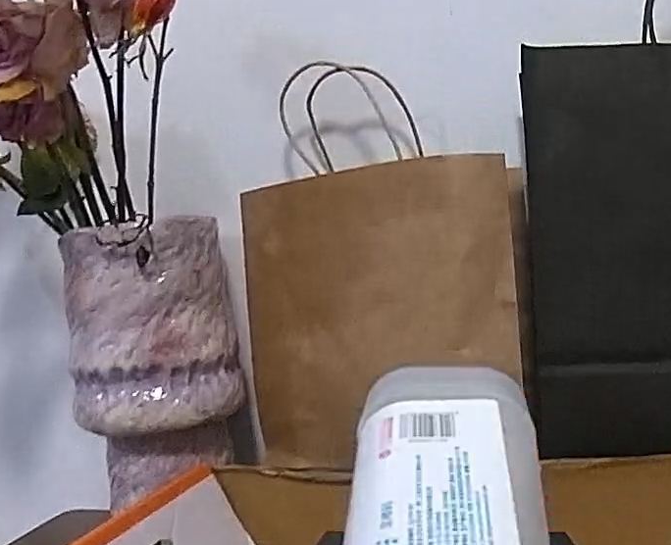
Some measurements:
Q: does the point at (160, 336) sit closer to the lens than the point at (498, 522) does
A: No
Q: Which one's further back, the point at (555, 329) or the point at (116, 404)?
A: The point at (116, 404), by depth.
Q: Is the gap between the camera and the point at (360, 207) smaller than 120cm?
A: Yes
Q: How far is it from the point at (116, 404) over to the point at (502, 162)?
A: Just about 31.2cm.
Q: Could you work out the distance between the point at (555, 329) and the point at (498, 522)?
A: roughly 32.3cm
Q: I need to know: is the point at (502, 162) over 70cm from the camera?
A: No
Q: distance from camera to the point at (477, 331)?
A: That's 47.0cm.
